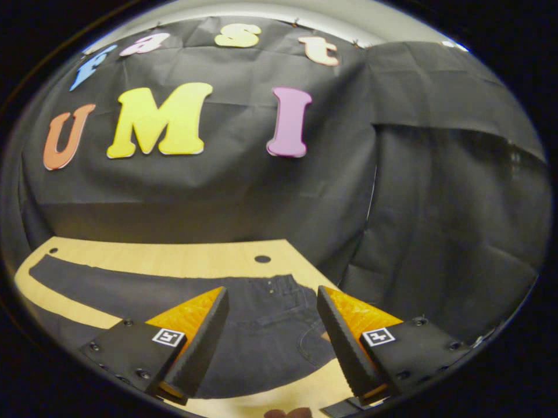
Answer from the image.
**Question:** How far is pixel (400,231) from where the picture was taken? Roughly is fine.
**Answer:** Approximately 72 centimetres.

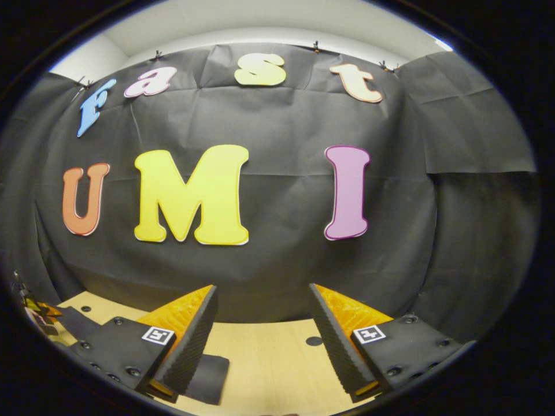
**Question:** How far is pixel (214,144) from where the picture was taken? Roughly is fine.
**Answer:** Approximately 49 centimetres.

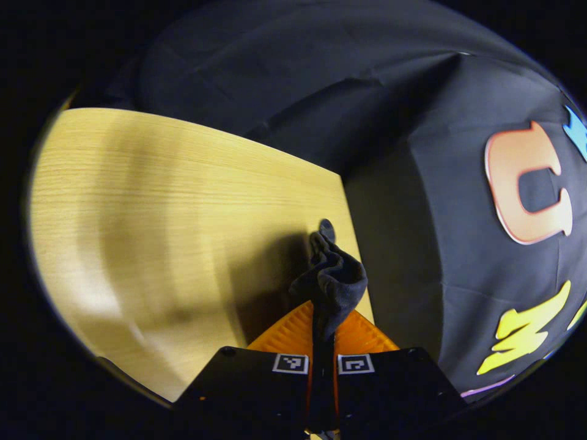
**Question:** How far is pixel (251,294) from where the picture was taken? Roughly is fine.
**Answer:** Approximately 17 centimetres.

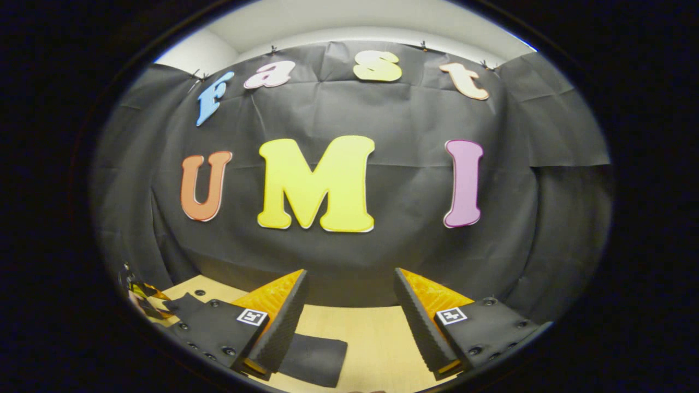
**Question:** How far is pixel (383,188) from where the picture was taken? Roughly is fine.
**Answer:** Approximately 49 centimetres.

